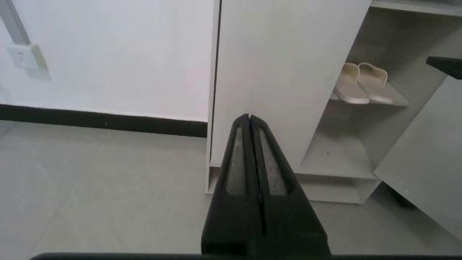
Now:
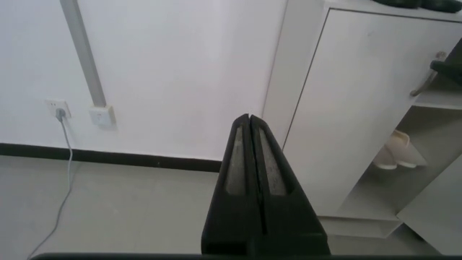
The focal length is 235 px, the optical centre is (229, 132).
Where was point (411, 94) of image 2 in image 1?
out of view
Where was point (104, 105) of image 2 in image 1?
[26, 43]
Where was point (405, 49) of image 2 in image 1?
out of view
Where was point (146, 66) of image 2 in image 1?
out of view
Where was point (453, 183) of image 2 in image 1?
[436, 115]
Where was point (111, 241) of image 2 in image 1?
[29, 202]
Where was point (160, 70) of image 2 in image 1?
out of view
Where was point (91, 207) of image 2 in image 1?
[14, 166]
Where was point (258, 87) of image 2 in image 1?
[203, 17]
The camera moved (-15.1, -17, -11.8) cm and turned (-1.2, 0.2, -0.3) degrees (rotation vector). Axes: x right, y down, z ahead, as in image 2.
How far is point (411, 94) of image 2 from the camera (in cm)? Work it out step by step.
In image 1: out of view, so can't triangulate
Estimated depth ≈ 43.7 cm
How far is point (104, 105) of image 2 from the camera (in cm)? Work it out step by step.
In image 1: (26, 43)
Lens distortion: small
Without the rotation = (26, 43) rotated by (1.2, -0.2, 0.3) degrees = (23, 36)
Disparity in x = 23 − 104 = -81 px
Pixels from centre = 23 − 229 = -206 px
Depth = (focal length × move right − pixels from centre × move ahead) ÷ disparity = (235 × (-15.1) − (-206) × (-11.8)) ÷ (-81) = (-3548.5 − 2430.8) ÷ (-81) = -5979.3 ÷ (-81) = 73.8 cm
